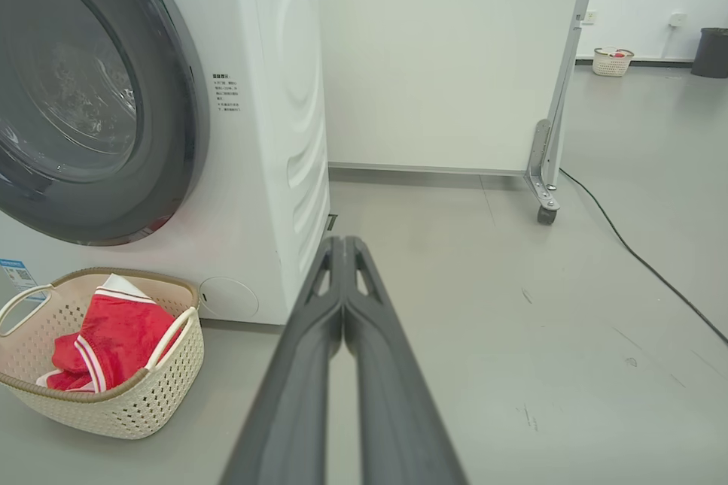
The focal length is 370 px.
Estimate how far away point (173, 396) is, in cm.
52.9
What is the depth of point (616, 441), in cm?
48.4
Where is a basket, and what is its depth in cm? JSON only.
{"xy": [126, 412], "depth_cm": 46.7}
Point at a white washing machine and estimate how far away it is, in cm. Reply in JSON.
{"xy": [105, 65], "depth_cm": 46.0}
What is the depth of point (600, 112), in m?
1.69
